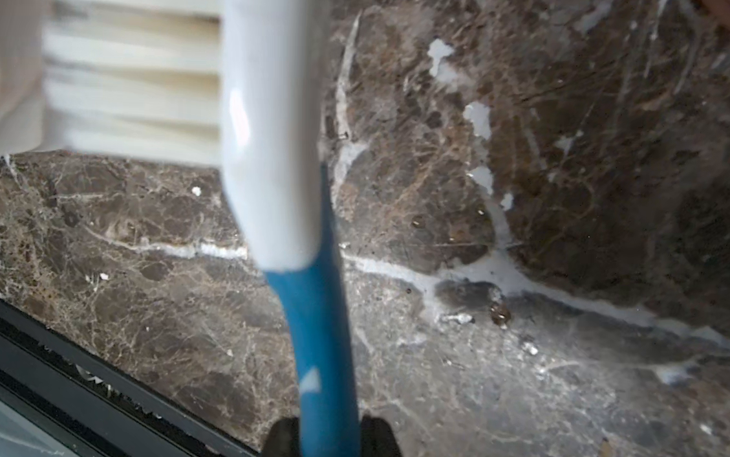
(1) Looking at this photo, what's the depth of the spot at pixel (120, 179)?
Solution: 19.4 centimeters.
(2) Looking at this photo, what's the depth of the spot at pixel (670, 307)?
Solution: 14.9 centimeters.
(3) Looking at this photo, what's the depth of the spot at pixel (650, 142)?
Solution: 14.1 centimeters.
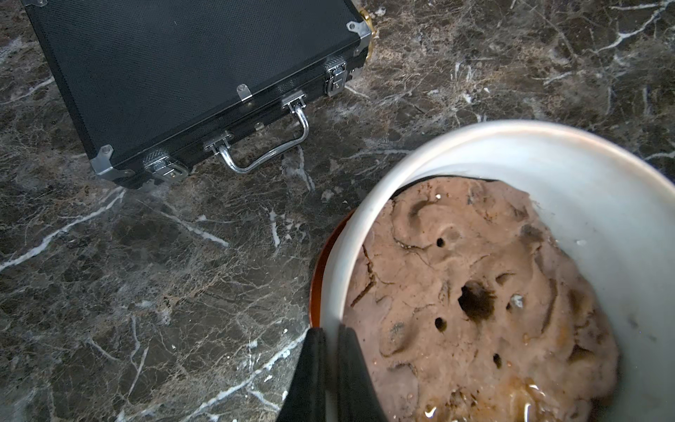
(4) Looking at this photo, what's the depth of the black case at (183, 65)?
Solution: 23.1 centimeters.
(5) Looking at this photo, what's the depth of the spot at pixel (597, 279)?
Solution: 14.2 centimeters.
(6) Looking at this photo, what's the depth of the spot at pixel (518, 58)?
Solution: 32.3 centimeters.
